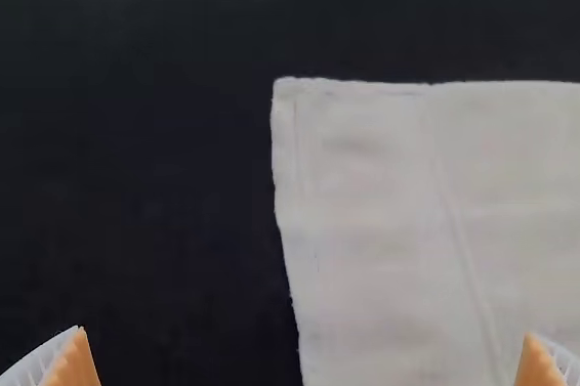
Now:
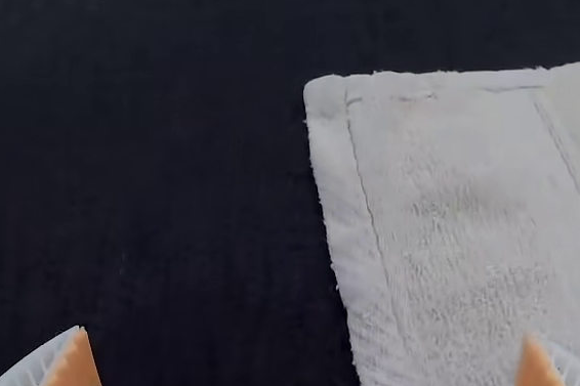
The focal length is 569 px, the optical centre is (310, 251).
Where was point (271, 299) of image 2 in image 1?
[235, 181]
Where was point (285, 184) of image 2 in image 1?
[253, 129]
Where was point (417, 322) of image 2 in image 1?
[310, 201]
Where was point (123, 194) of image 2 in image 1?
[165, 124]
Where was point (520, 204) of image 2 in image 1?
[384, 153]
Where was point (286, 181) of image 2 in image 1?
[254, 128]
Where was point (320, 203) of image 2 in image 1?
[270, 140]
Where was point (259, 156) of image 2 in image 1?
[242, 114]
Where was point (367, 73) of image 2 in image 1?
[310, 77]
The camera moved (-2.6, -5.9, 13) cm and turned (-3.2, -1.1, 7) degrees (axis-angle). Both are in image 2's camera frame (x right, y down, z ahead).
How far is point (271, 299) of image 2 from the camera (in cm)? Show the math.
Match in image 1: (235, 181)
Lens distortion: small
Without the rotation = (235, 181) rotated by (3.2, 1.1, -7) degrees = (236, 158)
Disparity in y = 158 - 299 = -141 px
Pixels from centre = 158 - 251 = -93 px
Depth = (focal length × move down - pixels from centre × move ahead) / disparity = (569 × (-5.9) - (-93) × 13) / (-141) = (-3357.1 - (-1209)) / (-141) = -2148.1 / (-141) = 15.2 cm
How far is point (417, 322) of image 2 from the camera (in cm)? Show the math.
Match in image 1: (310, 201)
Lens distortion: small
Without the rotation = (310, 201) rotated by (3.2, 1.1, -7) degrees = (313, 169)
Disparity in y = 169 - 322 = -153 px
Pixels from centre = 169 - 251 = -82 px
Depth = (focal length × move down - pixels from centre × move ahead) / disparity = (569 × (-5.9) - (-82) × 13) / (-153) = (-3357.1 - (-1066)) / (-153) = -2291.1 / (-153) = 15.0 cm
